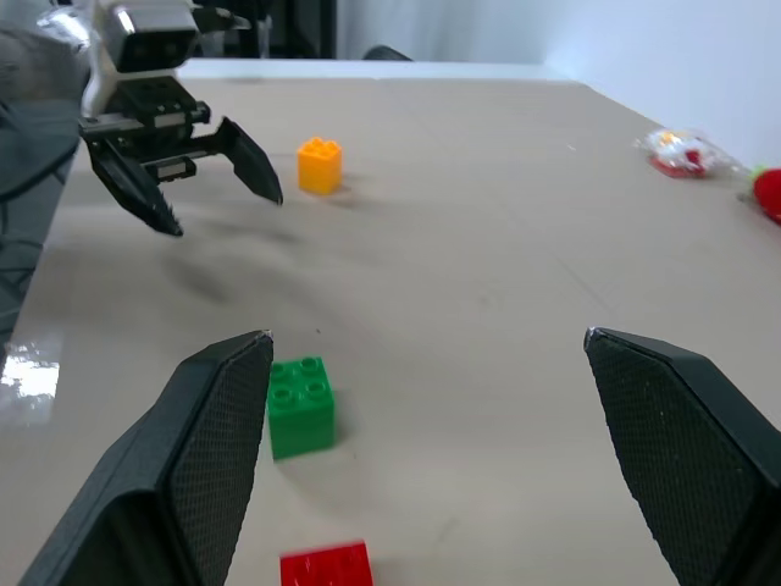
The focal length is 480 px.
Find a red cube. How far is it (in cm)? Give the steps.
Pixel: (326, 565)
Edges: (280, 563), (369, 563)
Size in the image = 369 - 280 = 89 px
Actual size: about 3.0 cm
Depth = focal length * actual size / size in the image = 480 * 3.0 / 89 = 16.2 cm
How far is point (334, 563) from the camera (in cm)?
16.3
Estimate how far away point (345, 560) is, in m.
0.16
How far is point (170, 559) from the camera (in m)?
0.06
